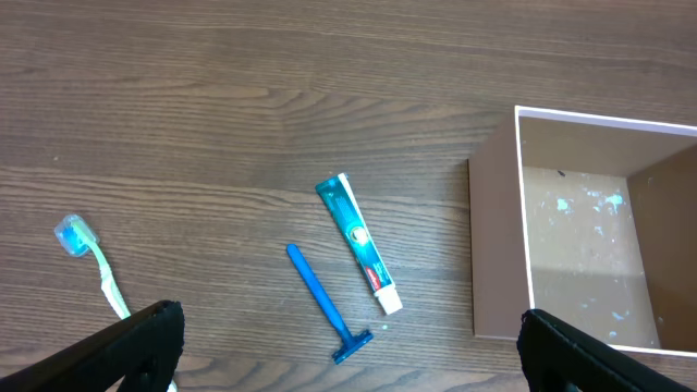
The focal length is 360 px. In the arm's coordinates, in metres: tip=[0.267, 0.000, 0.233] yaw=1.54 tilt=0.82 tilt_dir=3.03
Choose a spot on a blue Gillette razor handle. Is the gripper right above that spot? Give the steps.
Blue Gillette razor handle: pixel (354, 342)
Going straight down, the gripper lands at: (326, 328)
Gap right in the picture ≈ 0.025 m
Gap up in the picture ≈ -0.011 m
Picture right, in the arm's axes = (cos(yaw), sin(yaw)) = (cos(1.54), sin(1.54)) = (0.031, 1.000)
Picture up, in the arm's axes = (-sin(yaw), cos(yaw)) = (-1.000, 0.031)
Move = gap right * picture right + gap up * picture up = 0.025 * (0.031, 1.000) + (-0.011) * (-1.000, 0.031) = (0.012, 0.025) m
Target = tip + move = (0.267, 0.000) + (0.012, 0.025) = (0.279, 0.025) m
Distance to move = sqrt(0.012^2 + 0.025^2) = 0.028 m
Lined up (within 0.02 m)? 0.028 >= 0.02, so no
